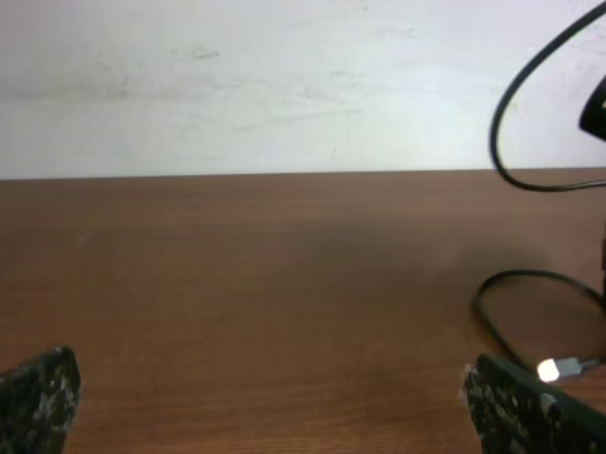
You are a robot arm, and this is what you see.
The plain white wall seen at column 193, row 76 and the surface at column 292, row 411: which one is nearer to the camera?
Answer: surface at column 292, row 411
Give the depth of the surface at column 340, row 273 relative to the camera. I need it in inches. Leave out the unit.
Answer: 16.3
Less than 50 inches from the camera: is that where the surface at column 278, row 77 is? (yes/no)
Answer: yes
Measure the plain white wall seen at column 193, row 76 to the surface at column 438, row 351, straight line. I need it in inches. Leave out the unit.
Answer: 17.7
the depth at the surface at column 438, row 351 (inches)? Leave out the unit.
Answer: 13.0
